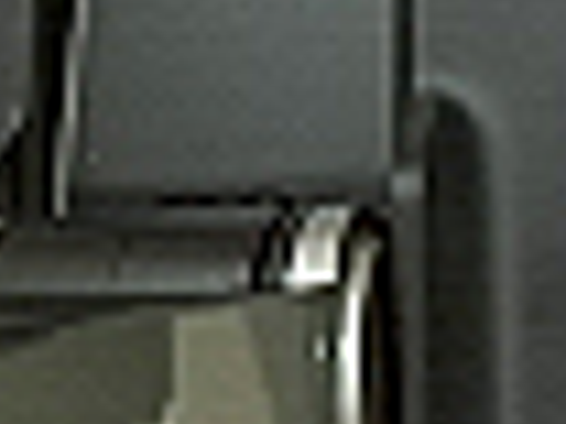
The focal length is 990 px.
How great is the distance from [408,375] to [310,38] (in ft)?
0.584

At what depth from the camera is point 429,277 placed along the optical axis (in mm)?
382

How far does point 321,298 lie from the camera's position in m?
0.327

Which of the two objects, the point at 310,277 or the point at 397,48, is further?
the point at 397,48

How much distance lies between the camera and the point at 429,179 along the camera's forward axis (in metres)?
0.393

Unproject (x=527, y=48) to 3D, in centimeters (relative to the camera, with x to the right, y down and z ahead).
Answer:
(10.0, -6.7, 40.4)

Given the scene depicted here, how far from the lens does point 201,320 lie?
0.891ft

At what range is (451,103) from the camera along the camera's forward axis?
0.407 m

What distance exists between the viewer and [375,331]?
1.127ft

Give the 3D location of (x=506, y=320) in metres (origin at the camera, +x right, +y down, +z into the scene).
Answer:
(0.087, 0.043, 0.388)

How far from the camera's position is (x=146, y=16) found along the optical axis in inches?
19.63

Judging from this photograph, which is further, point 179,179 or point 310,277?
point 179,179

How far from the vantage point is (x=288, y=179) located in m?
0.456

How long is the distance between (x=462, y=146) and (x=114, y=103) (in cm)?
18.5

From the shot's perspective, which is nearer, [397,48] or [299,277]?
[299,277]

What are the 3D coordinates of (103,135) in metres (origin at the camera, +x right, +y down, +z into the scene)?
(-0.090, -0.038, 0.493)

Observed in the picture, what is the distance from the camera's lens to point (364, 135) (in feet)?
1.462

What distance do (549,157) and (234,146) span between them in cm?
14.9

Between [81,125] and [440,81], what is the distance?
0.189 meters

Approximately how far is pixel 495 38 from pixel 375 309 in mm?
135

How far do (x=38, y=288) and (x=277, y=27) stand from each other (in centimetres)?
19.0
